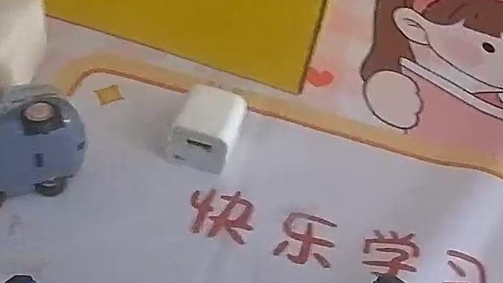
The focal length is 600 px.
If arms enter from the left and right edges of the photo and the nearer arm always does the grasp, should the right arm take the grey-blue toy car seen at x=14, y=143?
no
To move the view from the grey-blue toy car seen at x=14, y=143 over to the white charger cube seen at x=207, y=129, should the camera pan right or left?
right
